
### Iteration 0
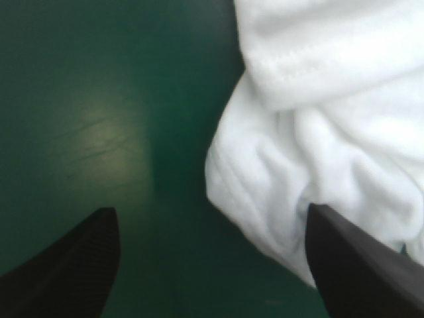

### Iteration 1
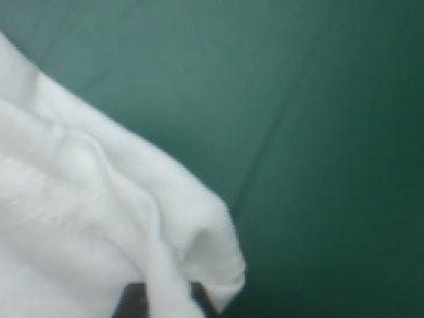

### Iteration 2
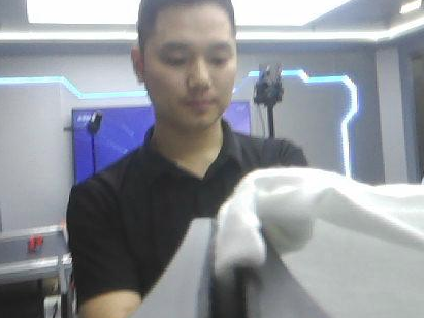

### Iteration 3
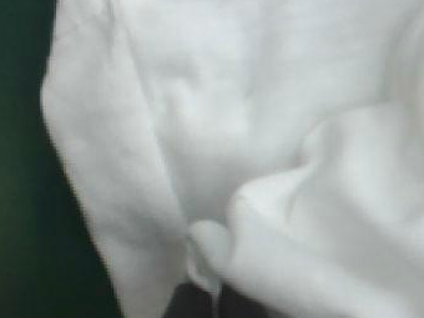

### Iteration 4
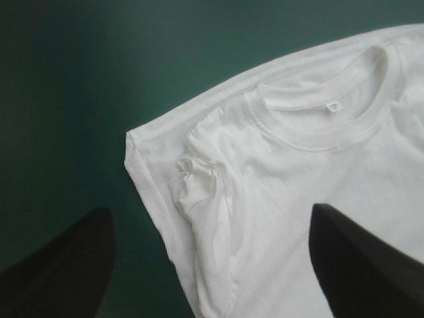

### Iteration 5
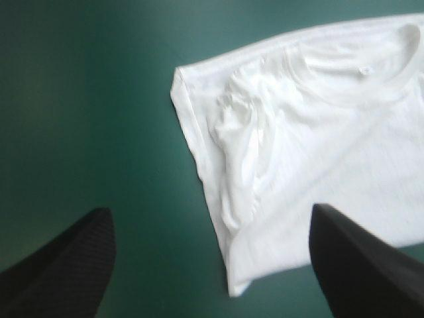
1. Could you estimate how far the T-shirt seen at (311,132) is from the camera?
15.8 inches
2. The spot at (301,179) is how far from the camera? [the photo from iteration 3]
5.2 inches
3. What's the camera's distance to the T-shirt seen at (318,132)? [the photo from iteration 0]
4.5 inches
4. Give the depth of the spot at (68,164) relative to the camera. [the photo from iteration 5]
15.3 inches
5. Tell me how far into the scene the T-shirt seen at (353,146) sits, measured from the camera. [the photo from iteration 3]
5.1 inches
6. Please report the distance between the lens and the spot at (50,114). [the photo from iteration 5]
16.0 inches
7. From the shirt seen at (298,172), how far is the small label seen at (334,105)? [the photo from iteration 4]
3.7 inches
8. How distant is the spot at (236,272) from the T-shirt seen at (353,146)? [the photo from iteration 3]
1.4 inches
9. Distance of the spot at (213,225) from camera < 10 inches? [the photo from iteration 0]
yes
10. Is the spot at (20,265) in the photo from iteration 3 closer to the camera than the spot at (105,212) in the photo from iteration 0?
no
